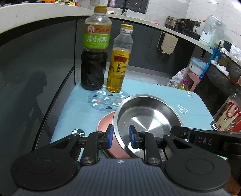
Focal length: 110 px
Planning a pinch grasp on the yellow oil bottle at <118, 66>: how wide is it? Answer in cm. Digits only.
5.1
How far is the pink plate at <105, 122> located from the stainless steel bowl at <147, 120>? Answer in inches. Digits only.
3.6
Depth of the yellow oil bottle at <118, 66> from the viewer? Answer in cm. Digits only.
30.5
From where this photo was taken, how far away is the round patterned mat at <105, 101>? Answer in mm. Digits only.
332
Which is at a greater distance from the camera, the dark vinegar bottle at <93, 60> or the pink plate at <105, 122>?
dark vinegar bottle
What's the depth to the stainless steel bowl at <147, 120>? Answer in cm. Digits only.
19.3
